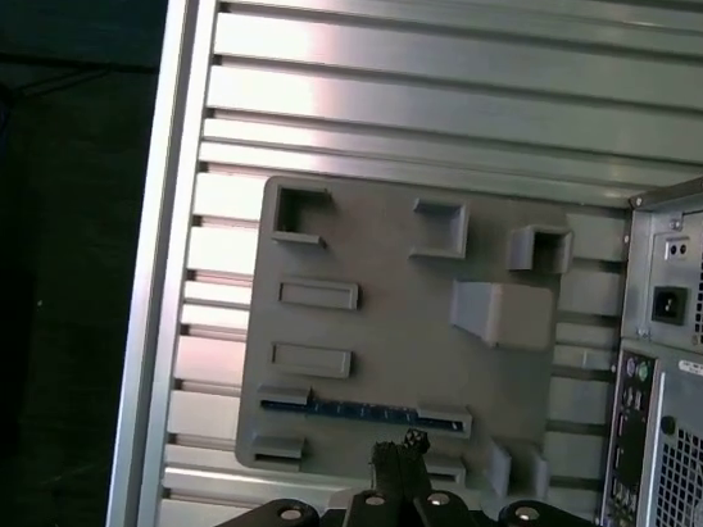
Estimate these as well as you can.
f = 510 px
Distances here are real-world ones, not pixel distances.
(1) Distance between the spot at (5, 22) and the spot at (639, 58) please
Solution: Estimated: 140.6cm.
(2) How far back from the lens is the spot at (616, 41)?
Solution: The spot at (616, 41) sits about 36.5cm away.
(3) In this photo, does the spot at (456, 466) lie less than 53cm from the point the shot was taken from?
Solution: yes
